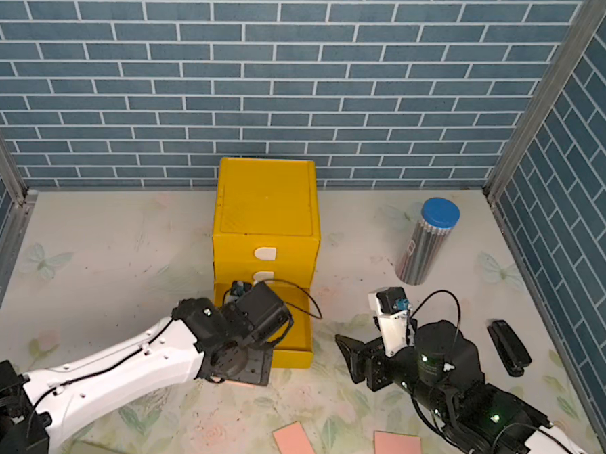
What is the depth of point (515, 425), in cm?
56.0
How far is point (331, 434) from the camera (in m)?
0.864
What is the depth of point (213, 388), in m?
0.916
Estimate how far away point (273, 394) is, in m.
0.910
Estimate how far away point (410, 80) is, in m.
1.039
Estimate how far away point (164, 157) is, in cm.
119.9
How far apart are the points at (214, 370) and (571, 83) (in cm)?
93.4
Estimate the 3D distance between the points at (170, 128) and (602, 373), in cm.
98.6
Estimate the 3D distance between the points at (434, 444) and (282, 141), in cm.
69.5
